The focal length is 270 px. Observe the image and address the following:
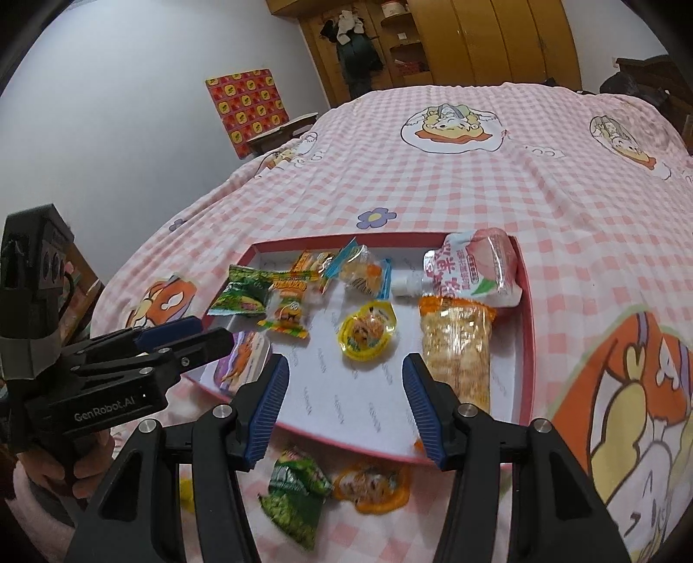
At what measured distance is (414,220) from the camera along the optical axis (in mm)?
300

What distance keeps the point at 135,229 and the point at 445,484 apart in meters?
1.80

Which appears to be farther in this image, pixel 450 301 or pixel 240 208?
pixel 240 208

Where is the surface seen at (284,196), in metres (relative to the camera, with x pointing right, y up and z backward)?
(-0.114, 0.173, -0.455)

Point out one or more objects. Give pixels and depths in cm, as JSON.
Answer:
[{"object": "orange jelly cup", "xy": [372, 484], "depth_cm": 12.4}, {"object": "green packet", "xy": [294, 489], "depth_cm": 12.0}, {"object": "tray", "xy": [526, 346], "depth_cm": 13.8}]

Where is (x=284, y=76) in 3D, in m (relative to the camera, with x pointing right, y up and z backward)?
(-0.673, 2.323, -2.125)

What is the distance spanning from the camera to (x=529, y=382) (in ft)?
0.39

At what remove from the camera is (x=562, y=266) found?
0.18 metres

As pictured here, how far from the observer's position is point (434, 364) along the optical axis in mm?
145

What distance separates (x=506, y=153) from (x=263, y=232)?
0.47 meters

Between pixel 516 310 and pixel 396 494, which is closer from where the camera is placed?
pixel 396 494

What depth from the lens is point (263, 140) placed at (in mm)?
1900

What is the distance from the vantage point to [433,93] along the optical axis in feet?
2.19

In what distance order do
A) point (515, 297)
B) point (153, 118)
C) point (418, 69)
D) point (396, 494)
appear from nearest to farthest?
point (396, 494)
point (515, 297)
point (153, 118)
point (418, 69)

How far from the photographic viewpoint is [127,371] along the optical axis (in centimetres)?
9.3

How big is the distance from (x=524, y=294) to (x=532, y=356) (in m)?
0.05

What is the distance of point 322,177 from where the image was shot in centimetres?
47.8

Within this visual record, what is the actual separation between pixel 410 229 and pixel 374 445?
0.738 ft
